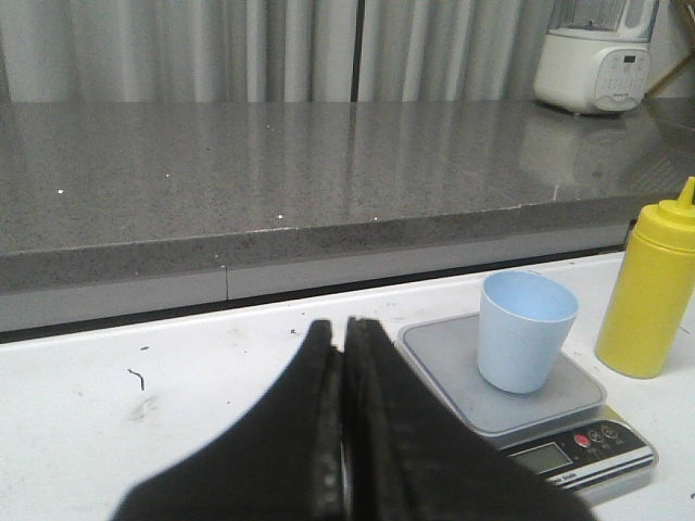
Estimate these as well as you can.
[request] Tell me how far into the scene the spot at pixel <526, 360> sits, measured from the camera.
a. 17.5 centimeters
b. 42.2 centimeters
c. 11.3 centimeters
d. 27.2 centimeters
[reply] b.
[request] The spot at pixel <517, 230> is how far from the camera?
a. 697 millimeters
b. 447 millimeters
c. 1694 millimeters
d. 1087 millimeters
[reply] a.
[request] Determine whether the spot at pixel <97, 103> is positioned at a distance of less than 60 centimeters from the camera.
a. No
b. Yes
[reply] a.
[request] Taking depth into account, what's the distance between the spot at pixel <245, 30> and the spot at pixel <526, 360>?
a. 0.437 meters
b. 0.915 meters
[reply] b.
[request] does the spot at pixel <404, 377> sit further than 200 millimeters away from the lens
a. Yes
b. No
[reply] b.
